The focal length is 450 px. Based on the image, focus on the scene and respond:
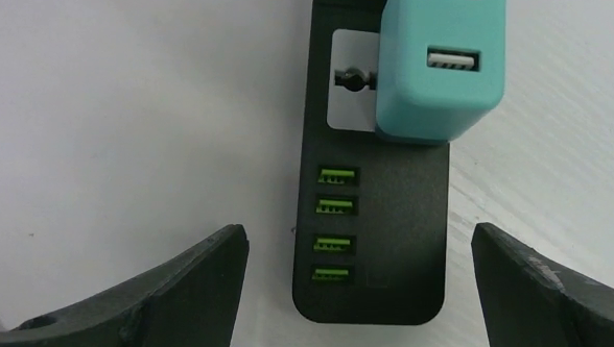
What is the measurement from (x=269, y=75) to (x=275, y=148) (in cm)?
2.9

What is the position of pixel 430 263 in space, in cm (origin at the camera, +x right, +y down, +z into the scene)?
(4.0, 2.9, 14.0)

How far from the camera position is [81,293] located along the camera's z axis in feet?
0.549

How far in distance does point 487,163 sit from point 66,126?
15.9cm

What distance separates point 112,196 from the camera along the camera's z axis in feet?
0.563

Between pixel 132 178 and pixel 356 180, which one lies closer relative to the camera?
pixel 356 180

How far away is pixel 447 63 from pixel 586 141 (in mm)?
113

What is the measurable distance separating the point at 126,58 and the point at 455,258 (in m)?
0.146

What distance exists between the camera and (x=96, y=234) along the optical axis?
170 mm

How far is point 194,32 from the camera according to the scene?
17.9 cm

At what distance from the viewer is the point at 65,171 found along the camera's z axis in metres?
0.173

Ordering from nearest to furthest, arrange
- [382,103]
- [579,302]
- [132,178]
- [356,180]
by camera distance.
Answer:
[579,302] < [382,103] < [356,180] < [132,178]

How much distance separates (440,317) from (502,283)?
61mm

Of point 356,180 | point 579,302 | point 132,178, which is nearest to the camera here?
point 579,302

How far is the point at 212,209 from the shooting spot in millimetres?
171

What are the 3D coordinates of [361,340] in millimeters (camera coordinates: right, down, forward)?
(21, 62, 165)

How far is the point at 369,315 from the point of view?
13.7 centimetres

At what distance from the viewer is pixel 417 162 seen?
0.143 metres

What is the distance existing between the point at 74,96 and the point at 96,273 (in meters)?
0.065

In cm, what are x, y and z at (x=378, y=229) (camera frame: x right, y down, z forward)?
(2.3, 1.8, 14.1)

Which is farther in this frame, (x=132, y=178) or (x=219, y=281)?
(x=132, y=178)

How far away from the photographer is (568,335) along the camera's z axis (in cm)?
7.5

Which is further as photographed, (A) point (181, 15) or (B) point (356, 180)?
(A) point (181, 15)
